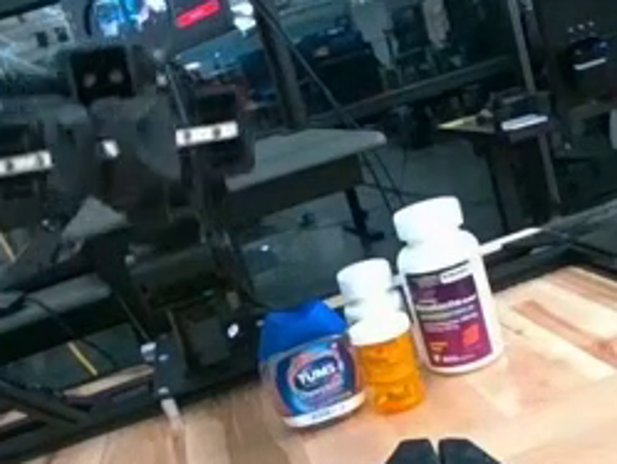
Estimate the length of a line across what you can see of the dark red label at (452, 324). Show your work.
True size ~ 7.6 cm
Edge pixels: (439, 272), (463, 366)
Size in pixels = sqrt((463 - 439)**2 + (366 - 272)**2) = 97 px
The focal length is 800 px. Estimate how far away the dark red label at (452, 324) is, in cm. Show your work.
Distance from the camera = focal length * true size / size in pixels = 800 * 7.6 / 97 = 62.7 cm
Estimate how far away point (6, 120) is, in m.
0.528
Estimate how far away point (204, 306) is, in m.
0.736
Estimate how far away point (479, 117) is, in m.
2.663
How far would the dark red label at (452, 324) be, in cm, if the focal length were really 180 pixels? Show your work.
Distance from the camera = focal length * true size / size in pixels = 180 * 7.6 / 97 = 14.1 cm
